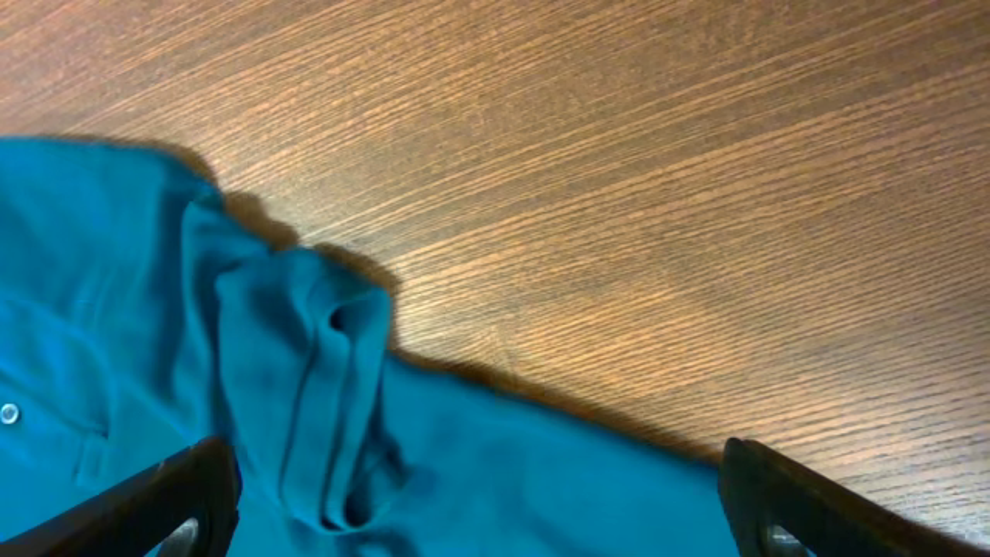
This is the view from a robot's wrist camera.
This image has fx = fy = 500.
(1) How far do I shift left or right to line up with the blue fabric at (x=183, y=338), in centimetres?
Solution: left by 16.4
(2) If the gripper moves 10 cm in the direction it points, is it still short of the blue fabric, or not?
Solution: yes
